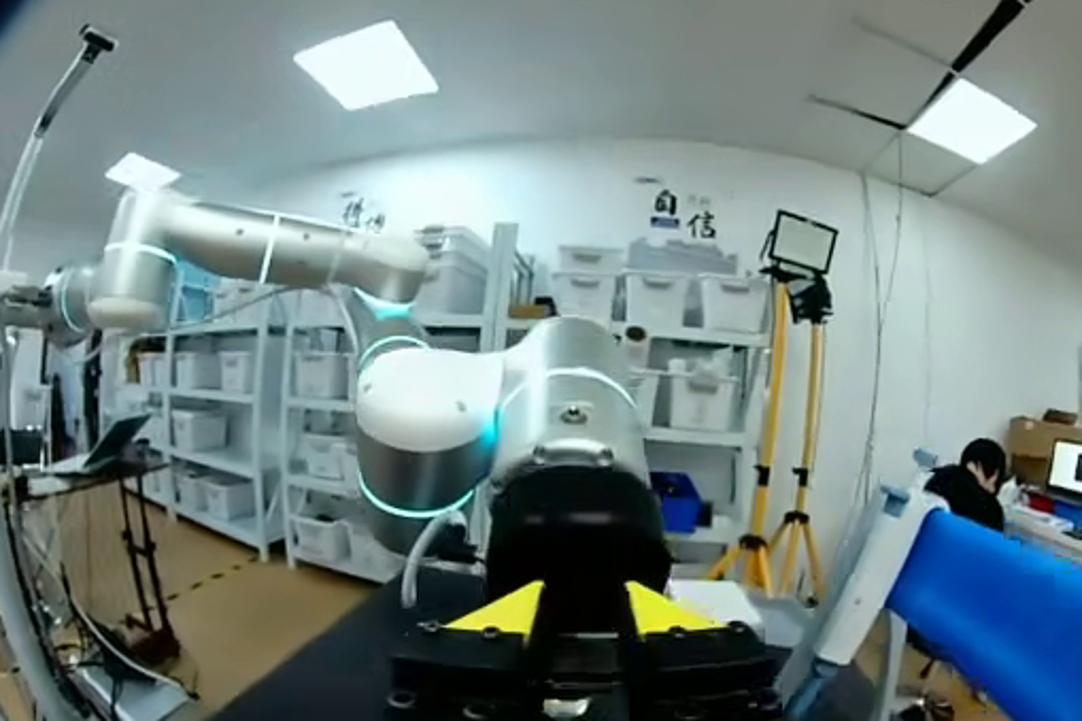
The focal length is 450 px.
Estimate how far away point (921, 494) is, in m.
0.213
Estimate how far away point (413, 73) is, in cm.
157.3
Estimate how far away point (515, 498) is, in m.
0.150
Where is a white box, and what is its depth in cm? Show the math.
Position in the image: (655, 298)
Edges: (628, 302), (685, 302)
Size in the image = 685 - 628 = 57 px
Actual size: about 24.3 cm
Depth = focal length * actual size / size in the image = 450 * 24.3 / 57 = 191.8 cm
